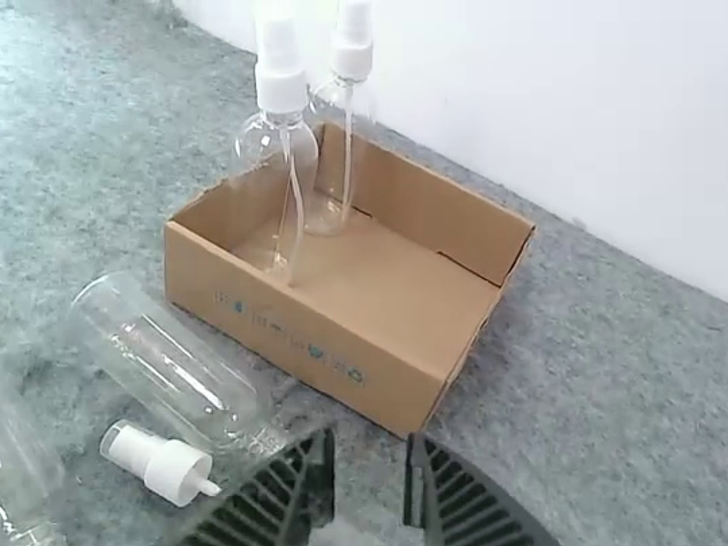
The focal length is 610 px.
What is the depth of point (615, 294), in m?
0.46
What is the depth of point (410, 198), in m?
0.41
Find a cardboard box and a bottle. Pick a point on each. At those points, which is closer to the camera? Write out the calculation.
Cardboard box: pixel (378, 320), depth ≈ 36.5 cm
Bottle: pixel (277, 142), depth ≈ 29.4 cm
Depths: 29.4 < 36.5
Answer: bottle
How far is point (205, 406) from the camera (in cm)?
29.3
